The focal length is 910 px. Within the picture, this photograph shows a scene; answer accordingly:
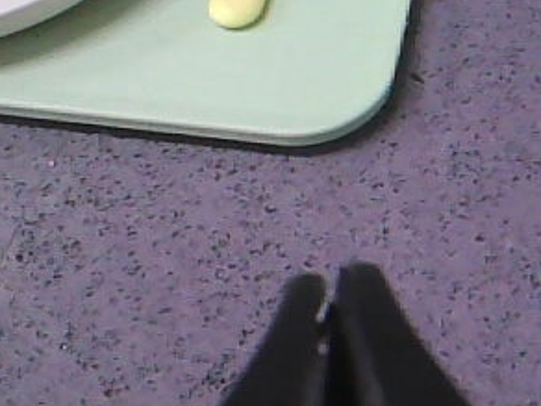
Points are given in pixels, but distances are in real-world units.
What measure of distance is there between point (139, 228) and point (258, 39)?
0.093 metres

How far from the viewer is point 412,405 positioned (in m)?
0.083

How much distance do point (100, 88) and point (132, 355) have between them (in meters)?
0.114

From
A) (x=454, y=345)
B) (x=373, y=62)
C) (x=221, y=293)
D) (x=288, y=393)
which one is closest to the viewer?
(x=288, y=393)

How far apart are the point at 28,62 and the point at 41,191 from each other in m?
0.067

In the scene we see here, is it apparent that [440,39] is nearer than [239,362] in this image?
No

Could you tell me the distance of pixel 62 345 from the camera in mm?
292

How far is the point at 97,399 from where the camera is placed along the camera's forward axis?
0.919 feet

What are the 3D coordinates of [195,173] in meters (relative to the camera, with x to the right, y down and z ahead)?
(-0.026, -0.011, 0.325)

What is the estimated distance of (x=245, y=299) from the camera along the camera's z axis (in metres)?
0.293

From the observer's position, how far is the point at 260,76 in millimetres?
346

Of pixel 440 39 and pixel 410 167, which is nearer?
pixel 410 167

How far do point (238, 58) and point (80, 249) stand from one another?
9.6 centimetres

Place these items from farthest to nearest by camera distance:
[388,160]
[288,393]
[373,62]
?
[373,62] → [388,160] → [288,393]

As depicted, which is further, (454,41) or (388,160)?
(454,41)

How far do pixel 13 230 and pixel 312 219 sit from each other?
0.334 ft

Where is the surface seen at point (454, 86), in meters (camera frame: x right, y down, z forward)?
(0.068, -0.043, 0.332)

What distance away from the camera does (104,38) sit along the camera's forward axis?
0.370 metres

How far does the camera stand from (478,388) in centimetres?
26.5

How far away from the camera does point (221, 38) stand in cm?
36.2

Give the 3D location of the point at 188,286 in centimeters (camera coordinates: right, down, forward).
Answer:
(-2.6, 2.6, 29.8)

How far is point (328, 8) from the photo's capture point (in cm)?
36.4
